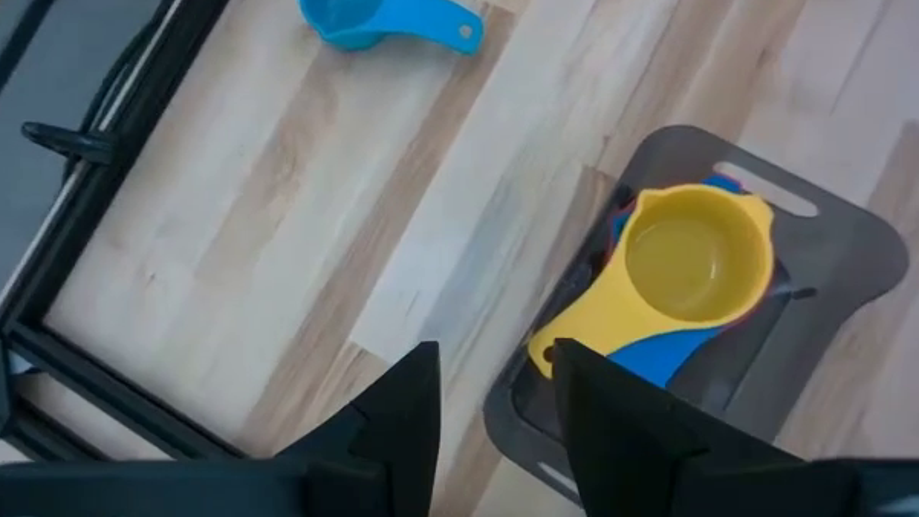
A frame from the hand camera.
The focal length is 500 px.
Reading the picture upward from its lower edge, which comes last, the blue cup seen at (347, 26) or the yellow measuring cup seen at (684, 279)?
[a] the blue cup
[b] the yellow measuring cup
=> a
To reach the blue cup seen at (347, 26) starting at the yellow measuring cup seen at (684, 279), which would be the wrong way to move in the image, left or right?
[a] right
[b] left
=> a
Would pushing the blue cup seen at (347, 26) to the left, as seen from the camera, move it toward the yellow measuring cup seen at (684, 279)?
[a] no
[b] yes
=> a
